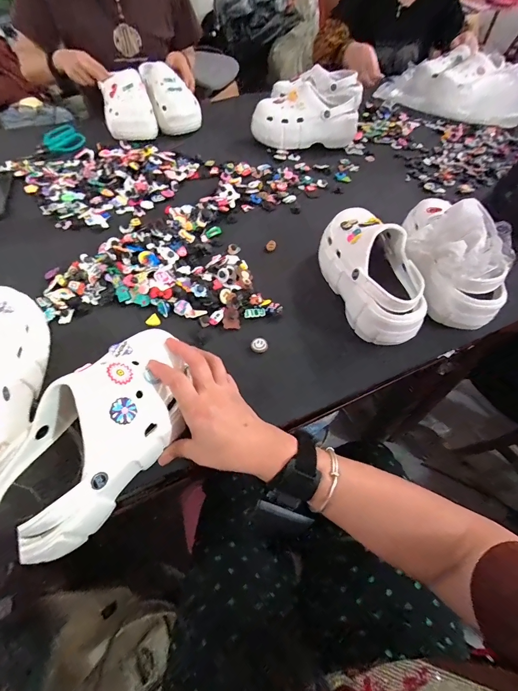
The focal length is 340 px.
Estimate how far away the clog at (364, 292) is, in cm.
50.9
